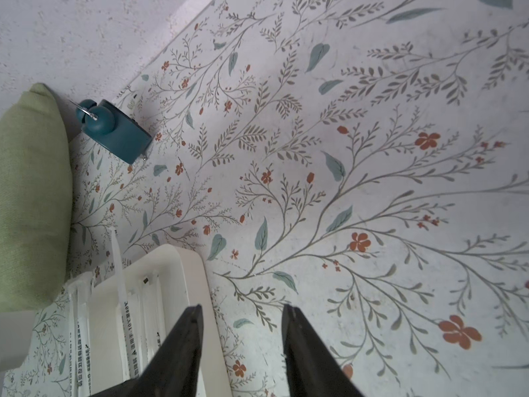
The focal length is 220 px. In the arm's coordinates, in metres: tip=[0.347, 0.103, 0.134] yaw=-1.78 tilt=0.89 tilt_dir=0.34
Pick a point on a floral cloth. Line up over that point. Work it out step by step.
Floral cloth: at (350, 170)
Spot straight below the gripper: (319, 290)
Error right in the image ≈ 0.037 m
Error up in the image ≈ 0.098 m
Image right, in the arm's axes = (cos(yaw), sin(yaw)) = (cos(-1.78), sin(-1.78)) = (-0.208, -0.978)
Image up, in the arm's axes = (-sin(yaw), cos(yaw)) = (0.978, -0.208)
Move = error right × image right + error up × image up = 0.037 × (-0.208, -0.978) + 0.098 × (0.978, -0.208) = (0.088, -0.057) m
Goal = tip + move = (0.347, 0.103) + (0.088, -0.057) = (0.435, 0.046) m
Distance to move = √(0.088² + (-0.057)²) = 0.105 m
Lined up before moving (within 0.02 m)? 0.105 ≥ 0.02, so no
